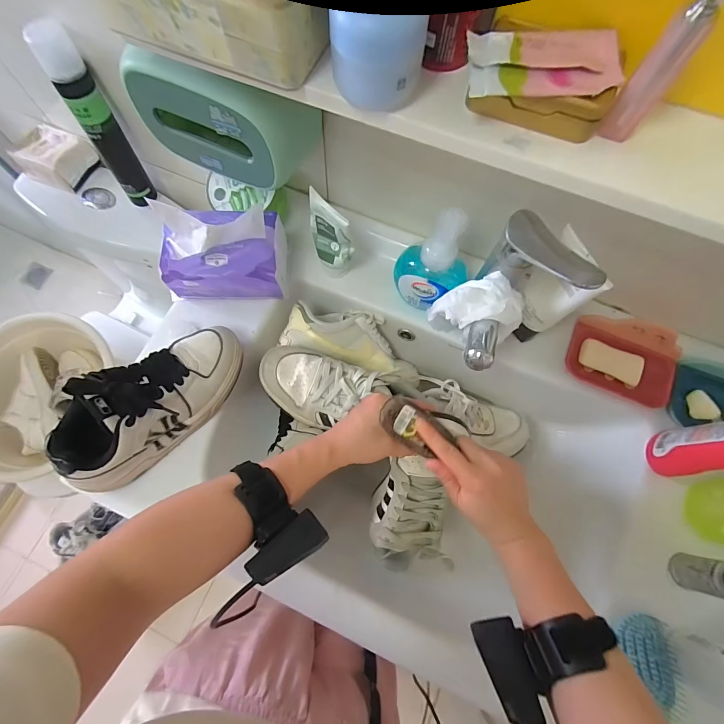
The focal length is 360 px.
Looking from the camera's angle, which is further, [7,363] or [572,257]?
[7,363]

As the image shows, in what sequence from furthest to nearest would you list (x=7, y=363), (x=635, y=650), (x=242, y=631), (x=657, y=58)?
(x=7, y=363) → (x=242, y=631) → (x=635, y=650) → (x=657, y=58)

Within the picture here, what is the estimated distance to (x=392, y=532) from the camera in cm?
41.9

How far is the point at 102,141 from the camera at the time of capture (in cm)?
56.5

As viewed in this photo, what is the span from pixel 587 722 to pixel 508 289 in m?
0.37

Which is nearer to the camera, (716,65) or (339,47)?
(339,47)

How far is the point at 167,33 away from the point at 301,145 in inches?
6.43

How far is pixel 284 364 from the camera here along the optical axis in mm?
467

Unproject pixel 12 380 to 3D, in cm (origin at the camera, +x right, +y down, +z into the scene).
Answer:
(-78.9, 4.4, 78.4)

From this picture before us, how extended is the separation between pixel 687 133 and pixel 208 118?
1.329ft

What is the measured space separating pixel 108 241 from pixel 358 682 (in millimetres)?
1015

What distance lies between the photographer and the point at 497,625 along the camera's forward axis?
300 millimetres

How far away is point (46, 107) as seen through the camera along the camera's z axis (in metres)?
0.66

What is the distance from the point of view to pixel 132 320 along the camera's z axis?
3.197 feet

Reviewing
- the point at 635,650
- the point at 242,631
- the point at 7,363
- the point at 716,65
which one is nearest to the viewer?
the point at 716,65

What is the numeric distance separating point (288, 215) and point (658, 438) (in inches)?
23.09

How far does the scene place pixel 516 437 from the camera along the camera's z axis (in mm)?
572

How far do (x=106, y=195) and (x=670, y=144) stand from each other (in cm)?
85.7

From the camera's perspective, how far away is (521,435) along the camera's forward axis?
575 mm

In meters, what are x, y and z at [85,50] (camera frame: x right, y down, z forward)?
(-0.382, -0.427, 0.501)

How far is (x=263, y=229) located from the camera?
450mm

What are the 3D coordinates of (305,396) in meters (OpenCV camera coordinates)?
(-0.075, 0.046, 0.468)

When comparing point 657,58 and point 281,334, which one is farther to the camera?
point 281,334
